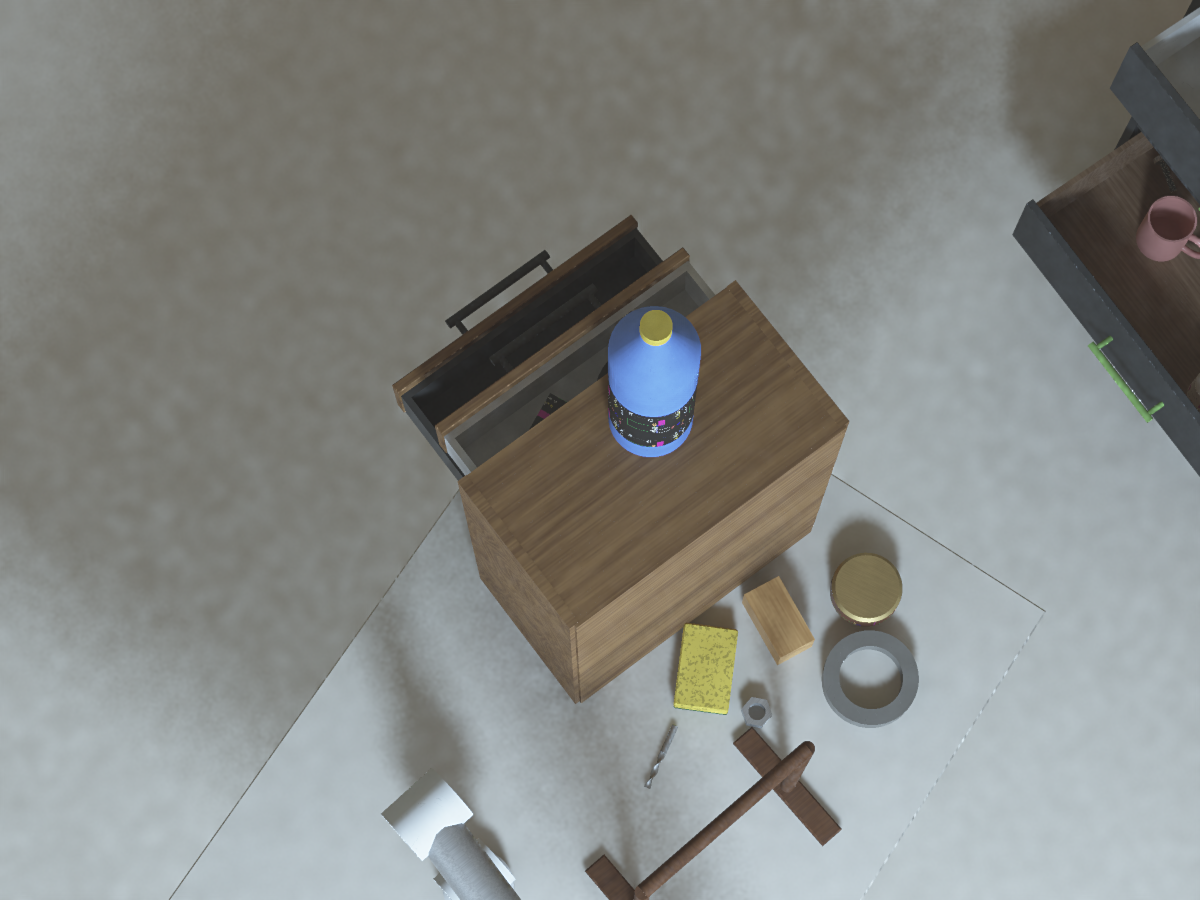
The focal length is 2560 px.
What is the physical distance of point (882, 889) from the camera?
12.256 ft

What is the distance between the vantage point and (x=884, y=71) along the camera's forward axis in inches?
159.89

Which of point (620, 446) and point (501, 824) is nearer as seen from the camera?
point (620, 446)

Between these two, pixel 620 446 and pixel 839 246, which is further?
pixel 839 246

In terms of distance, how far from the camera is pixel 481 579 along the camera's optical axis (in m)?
3.086

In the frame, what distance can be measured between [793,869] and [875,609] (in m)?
0.322

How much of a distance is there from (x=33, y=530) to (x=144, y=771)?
0.410 meters

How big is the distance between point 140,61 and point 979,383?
1.419m

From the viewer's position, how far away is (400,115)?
4.045m

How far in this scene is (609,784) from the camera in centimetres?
303.0

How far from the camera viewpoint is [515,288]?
3.971 m

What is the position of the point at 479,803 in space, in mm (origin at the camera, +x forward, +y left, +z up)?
(3024, 143, -418)

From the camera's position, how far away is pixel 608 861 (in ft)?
9.826

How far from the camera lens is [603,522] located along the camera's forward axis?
261.2cm

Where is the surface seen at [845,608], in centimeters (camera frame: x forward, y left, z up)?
(304.7, -29.3, -18.9)

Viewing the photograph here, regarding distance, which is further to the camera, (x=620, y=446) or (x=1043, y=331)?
(x=1043, y=331)

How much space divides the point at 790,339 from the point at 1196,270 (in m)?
0.618

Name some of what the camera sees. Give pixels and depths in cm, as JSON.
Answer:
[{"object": "sponge", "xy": [705, 668], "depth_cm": 304.0}]
